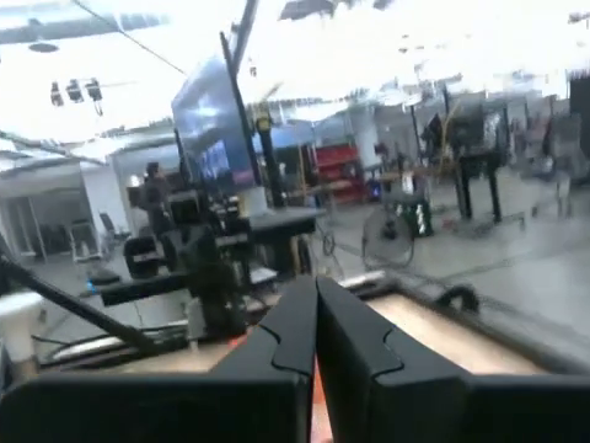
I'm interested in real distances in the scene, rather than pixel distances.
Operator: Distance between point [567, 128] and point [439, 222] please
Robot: About 72.6 in.
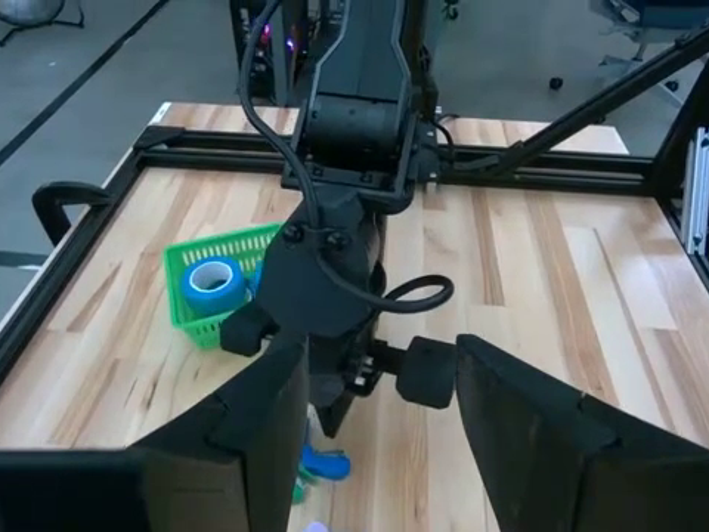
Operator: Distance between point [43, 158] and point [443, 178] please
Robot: About 87.9 in.
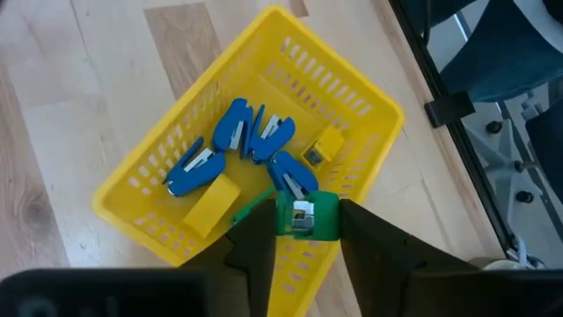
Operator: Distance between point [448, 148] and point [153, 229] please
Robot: About 10.4 in.
